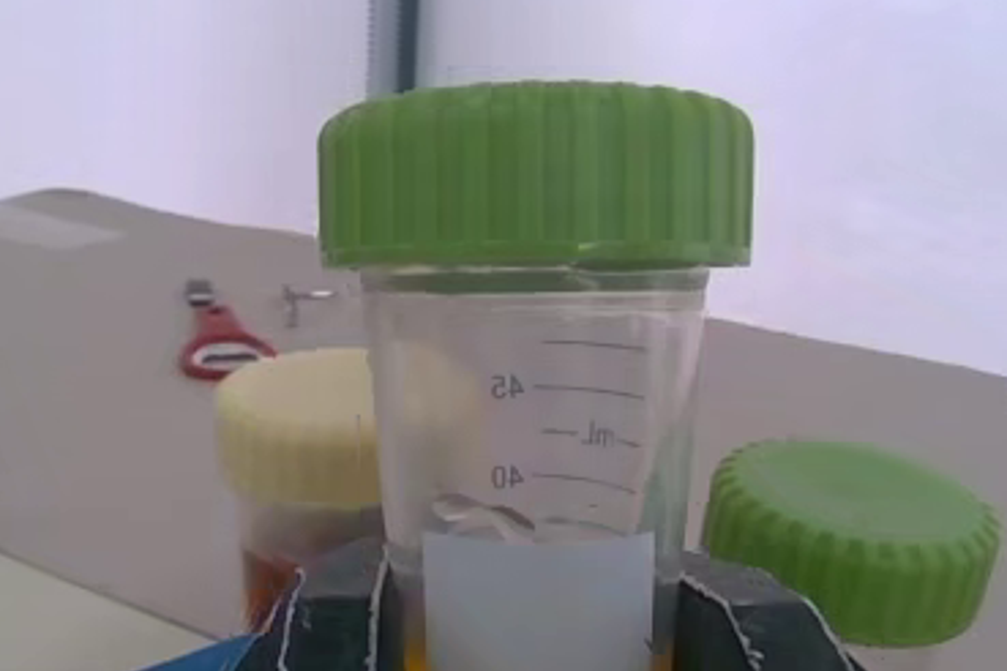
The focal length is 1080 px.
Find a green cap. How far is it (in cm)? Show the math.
Position in the image: (530, 173)
Edge pixels: (320, 174), (751, 174)
Size in pixels = 751 - 320 = 431 px
Actual size ≈ 3.0 cm
Depth = focal length × actual size / size in pixels = 1080 × 3.0 / 431 = 7.5 cm
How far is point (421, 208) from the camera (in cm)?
7.2
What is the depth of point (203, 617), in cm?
28.4
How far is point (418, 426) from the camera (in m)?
0.079
